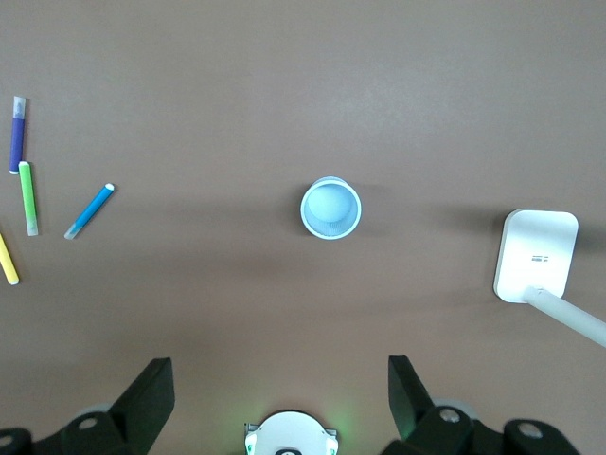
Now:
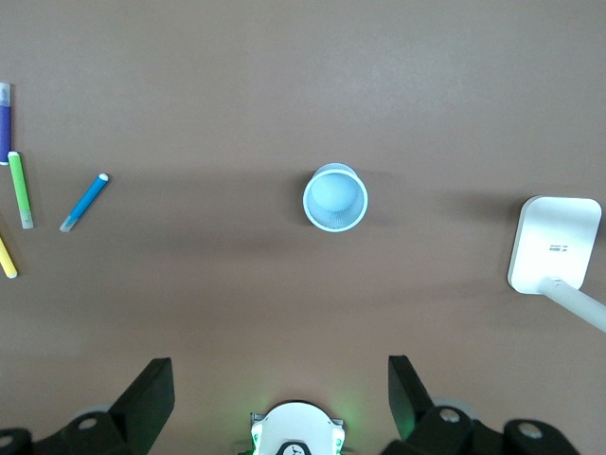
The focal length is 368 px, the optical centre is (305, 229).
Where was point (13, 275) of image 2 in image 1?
[15, 282]
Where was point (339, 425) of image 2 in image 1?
[332, 435]
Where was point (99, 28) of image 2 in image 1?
[113, 49]
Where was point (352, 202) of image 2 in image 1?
[347, 212]
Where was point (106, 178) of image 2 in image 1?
[112, 188]
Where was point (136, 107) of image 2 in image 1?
[144, 122]
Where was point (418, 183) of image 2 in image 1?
[408, 196]
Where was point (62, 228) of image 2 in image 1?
[67, 236]
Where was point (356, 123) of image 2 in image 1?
[350, 140]
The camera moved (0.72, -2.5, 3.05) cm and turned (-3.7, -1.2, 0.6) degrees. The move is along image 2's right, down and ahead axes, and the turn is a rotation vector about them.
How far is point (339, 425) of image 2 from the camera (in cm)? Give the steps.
Same point in image 1: (332, 435)
Lens distortion: small
With the camera's turn undone = (332, 435) rotated by (3.7, 1.2, -0.6) degrees = (341, 405)
Parallax in y = 405 - 425 = -20 px
Pixels from centre = 405 - 229 = 176 px
Depth = (focal length × move down - pixels from centre × move ahead) / parallax = (368 × (-2.5) - 176 × 3.05) / (-20) = (-920 - 536.8) / (-20) = -1456.8 / (-20) = 72.8 cm
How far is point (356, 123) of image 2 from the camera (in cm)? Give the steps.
Same point in image 1: (350, 140)
Lens distortion: small
With the camera's turn undone = (350, 140) rotated by (3.7, 1.2, -0.6) degrees = (358, 114)
Parallax in y = 114 - 123 = -9 px, too small to triangulate
Depth ≈ 57.6 cm
